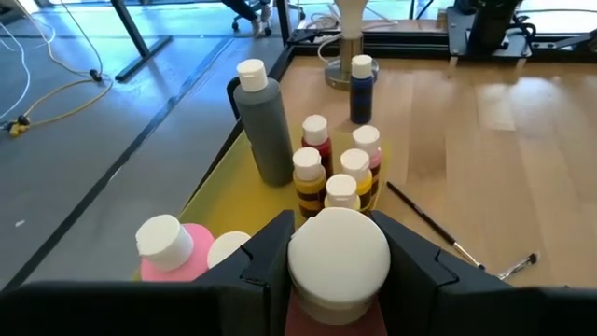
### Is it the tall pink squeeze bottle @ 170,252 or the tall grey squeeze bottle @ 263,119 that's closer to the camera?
Closer: the tall pink squeeze bottle

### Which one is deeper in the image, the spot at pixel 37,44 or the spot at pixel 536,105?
The spot at pixel 37,44 is further.

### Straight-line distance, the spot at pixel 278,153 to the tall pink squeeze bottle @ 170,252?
203 millimetres

